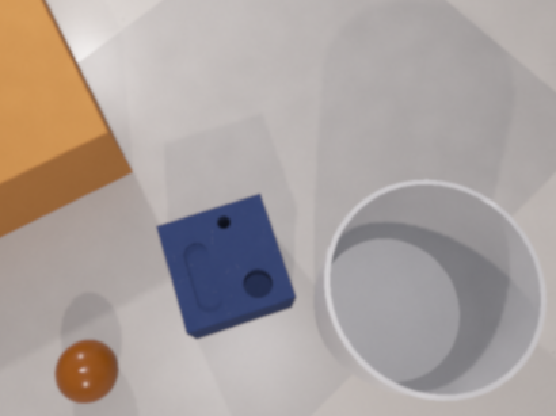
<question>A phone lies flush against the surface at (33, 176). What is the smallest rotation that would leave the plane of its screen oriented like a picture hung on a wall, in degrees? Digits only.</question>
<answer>1</answer>
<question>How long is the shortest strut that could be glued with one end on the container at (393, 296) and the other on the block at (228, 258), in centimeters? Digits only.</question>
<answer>1.2</answer>
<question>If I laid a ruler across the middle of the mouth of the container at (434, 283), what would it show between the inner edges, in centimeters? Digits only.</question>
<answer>11.4</answer>
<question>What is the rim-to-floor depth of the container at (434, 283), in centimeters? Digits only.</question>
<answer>11.6</answer>
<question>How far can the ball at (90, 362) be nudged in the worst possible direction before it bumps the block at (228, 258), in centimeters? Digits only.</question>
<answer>5.5</answer>
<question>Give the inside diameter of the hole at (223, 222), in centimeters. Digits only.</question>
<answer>0.9</answer>
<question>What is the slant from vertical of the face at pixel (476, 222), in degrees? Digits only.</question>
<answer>1</answer>
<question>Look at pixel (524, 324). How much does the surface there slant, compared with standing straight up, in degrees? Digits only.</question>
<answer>0</answer>
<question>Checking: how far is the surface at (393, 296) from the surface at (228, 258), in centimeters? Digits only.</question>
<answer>13.2</answer>
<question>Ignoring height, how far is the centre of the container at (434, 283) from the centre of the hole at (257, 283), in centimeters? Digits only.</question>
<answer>9.7</answer>
